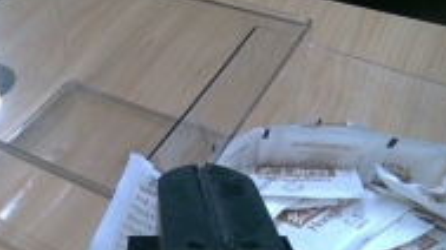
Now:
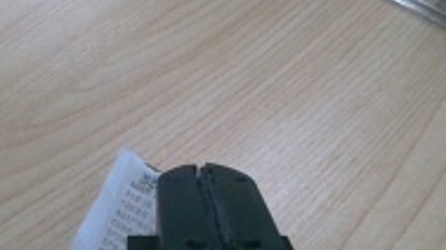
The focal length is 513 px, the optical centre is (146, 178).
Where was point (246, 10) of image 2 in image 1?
out of view
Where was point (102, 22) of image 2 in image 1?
out of view
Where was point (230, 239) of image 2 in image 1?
on the gripper
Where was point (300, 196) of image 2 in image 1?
out of view
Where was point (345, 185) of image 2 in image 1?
out of view
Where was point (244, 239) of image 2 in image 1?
on the gripper
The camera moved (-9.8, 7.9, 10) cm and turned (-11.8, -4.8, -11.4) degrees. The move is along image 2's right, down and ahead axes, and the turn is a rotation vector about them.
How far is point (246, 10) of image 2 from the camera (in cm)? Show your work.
Match in image 1: out of view, so can't triangulate
Estimated depth ≈ 19.9 cm
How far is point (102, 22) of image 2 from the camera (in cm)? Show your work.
Match in image 1: out of view, so can't triangulate
Estimated depth ≈ 19.6 cm
